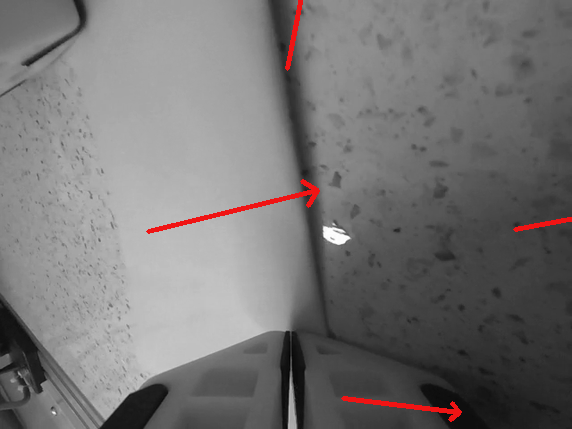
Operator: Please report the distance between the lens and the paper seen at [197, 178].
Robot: about 10.0 cm
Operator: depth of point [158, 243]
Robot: about 12.5 cm
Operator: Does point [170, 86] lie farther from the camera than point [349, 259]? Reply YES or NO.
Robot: YES
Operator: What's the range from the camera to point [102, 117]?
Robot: about 12.1 cm
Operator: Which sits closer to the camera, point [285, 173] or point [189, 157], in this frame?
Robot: point [285, 173]
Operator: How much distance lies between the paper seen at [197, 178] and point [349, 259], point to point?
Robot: about 5.1 cm
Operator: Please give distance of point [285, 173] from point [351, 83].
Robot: about 2.5 cm
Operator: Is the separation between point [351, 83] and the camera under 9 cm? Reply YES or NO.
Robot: YES
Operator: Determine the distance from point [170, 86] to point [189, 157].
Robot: about 2.0 cm
